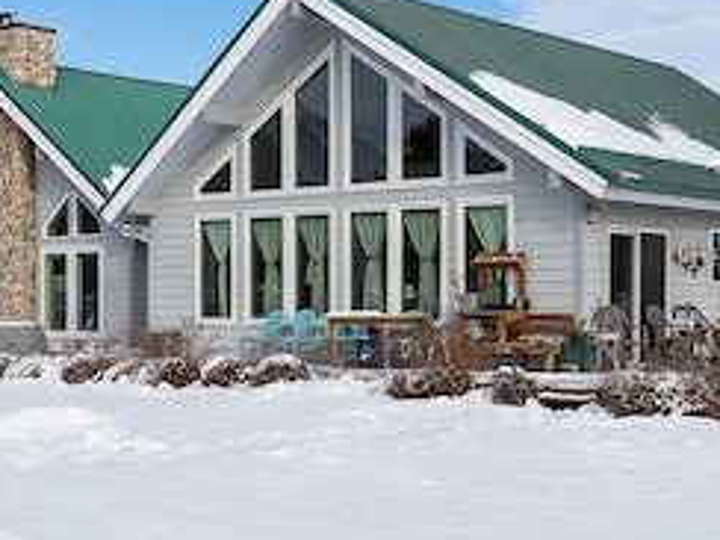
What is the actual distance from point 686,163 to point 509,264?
3326 millimetres

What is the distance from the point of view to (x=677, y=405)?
1468cm

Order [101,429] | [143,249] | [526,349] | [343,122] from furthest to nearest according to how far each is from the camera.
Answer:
1. [143,249]
2. [343,122]
3. [526,349]
4. [101,429]

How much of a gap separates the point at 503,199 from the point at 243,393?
429 cm

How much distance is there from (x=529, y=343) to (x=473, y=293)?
177 cm

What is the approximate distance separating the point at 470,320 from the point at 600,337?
1.57 metres

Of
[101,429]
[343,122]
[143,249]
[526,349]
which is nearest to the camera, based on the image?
[101,429]

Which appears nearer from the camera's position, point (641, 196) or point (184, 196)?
point (641, 196)

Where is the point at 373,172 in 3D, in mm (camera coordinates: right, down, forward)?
(180, -1329, 20566)

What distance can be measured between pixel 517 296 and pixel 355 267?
280 cm

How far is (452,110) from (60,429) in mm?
7914

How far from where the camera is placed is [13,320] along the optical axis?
25.5 meters

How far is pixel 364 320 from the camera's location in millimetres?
19515

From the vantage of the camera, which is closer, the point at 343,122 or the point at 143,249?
the point at 343,122

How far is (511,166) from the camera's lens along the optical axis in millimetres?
19134

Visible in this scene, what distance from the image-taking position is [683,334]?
742 inches

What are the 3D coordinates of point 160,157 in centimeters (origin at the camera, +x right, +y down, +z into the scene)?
(-290, -163, 2188)

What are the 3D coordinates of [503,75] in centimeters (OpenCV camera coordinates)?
(193, -263, 2033)

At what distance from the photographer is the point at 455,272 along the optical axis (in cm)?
1961

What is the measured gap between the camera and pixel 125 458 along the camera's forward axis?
37.9 ft

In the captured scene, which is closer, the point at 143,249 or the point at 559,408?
the point at 559,408

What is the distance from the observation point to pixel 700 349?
1668cm

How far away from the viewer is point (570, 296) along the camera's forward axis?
60.4 ft
